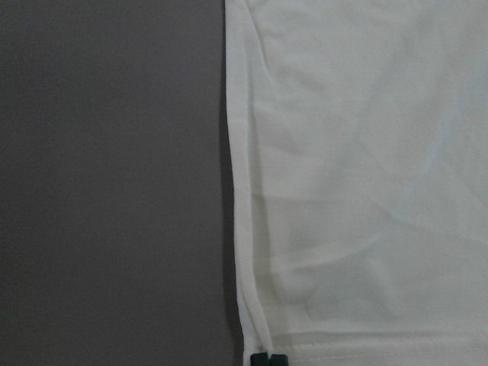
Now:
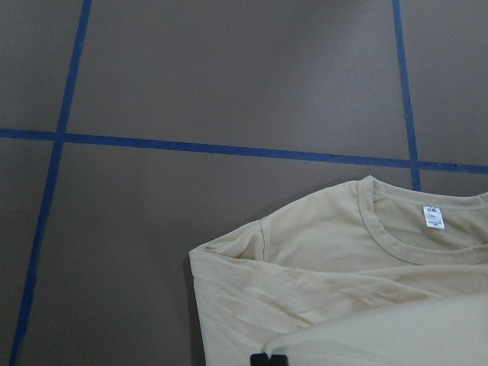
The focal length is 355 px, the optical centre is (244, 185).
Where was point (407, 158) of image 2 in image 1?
out of view
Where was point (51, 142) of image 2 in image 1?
out of view
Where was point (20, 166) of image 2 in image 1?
out of view
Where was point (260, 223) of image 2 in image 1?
out of view
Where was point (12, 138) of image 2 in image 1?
out of view
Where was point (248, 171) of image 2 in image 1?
out of view
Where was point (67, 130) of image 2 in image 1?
out of view
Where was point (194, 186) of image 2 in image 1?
out of view
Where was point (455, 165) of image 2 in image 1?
out of view
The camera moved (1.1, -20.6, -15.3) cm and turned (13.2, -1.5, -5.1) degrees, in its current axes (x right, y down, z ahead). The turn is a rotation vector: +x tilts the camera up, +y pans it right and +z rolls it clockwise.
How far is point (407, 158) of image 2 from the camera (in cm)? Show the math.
Same point in image 1: out of view, so can't triangulate
Estimated depth: about 41.7 cm
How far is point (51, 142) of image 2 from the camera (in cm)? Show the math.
Same point in image 1: out of view, so can't triangulate
Estimated depth: about 38.3 cm
